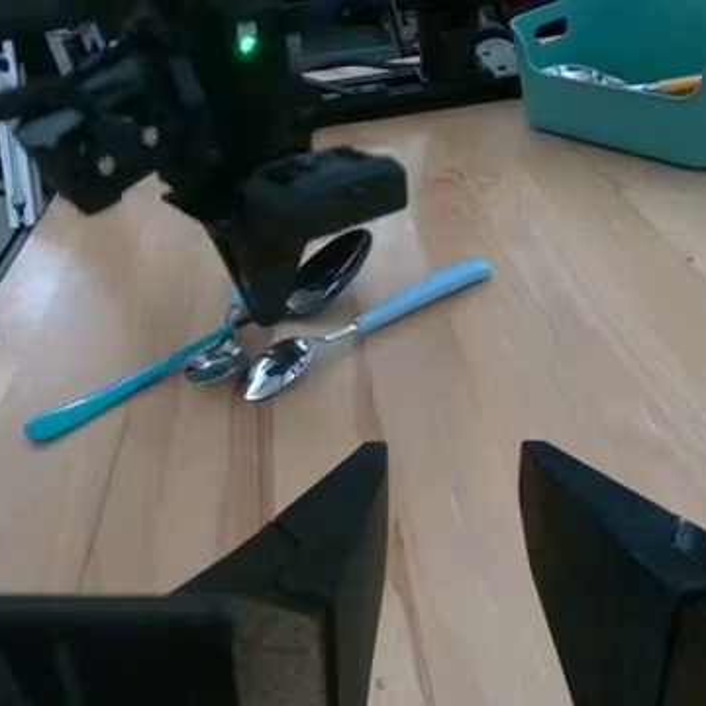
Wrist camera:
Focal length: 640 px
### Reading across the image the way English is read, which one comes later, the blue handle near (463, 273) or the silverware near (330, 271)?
the blue handle

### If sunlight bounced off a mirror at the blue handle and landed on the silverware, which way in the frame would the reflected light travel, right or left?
left

